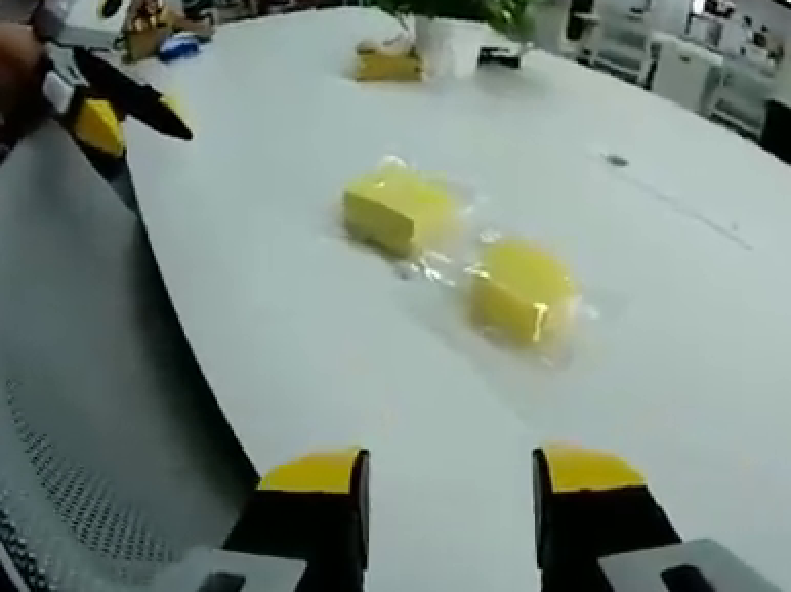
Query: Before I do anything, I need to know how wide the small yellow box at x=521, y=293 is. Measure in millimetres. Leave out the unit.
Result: 75
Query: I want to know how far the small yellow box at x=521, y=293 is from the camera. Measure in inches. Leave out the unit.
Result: 12.2
